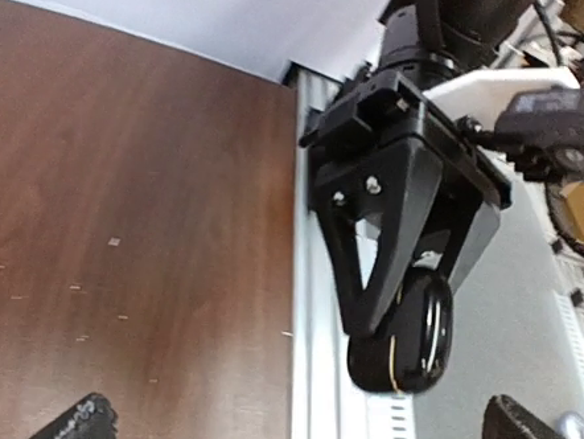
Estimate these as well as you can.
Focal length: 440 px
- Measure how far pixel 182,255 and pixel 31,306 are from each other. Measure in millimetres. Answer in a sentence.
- Measured point to point, pixel 182,255 and pixel 31,306 are 153 millimeters apart.
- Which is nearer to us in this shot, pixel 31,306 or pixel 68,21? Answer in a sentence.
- Between pixel 31,306 and pixel 68,21, the lens is nearest to pixel 31,306.
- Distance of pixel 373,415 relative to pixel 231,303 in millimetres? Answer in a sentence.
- Between pixel 231,303 and pixel 373,415, the distance is 173 millimeters.
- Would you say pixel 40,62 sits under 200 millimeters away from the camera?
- no
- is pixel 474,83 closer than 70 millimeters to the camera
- no
